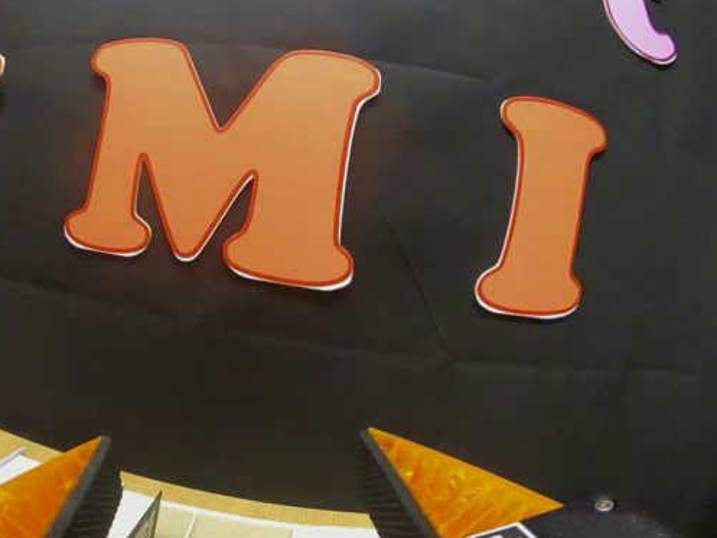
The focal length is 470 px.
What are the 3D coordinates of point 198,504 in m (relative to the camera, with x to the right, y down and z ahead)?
(-0.195, 0.376, 0.540)

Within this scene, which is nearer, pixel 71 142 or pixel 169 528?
pixel 169 528

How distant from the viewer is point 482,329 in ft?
1.78

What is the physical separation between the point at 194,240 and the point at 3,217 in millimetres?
284

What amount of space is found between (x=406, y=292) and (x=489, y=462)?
0.31 meters

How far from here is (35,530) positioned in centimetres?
7.2

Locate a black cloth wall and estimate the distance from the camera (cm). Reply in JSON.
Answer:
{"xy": [217, 349], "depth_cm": 52.9}

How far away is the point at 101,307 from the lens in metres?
0.51

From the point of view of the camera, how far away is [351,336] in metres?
0.54

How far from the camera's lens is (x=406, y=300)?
0.53m

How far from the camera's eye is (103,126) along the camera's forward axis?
471 millimetres

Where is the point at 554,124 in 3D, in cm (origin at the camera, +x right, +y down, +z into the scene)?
(25.3, -18.9, 51.1)

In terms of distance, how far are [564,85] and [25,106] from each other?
71.2 cm

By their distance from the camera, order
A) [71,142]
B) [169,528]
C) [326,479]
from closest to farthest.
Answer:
[169,528], [71,142], [326,479]

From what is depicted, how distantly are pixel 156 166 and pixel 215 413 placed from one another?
1.176 feet

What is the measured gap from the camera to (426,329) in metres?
0.54

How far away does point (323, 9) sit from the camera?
1.575 ft
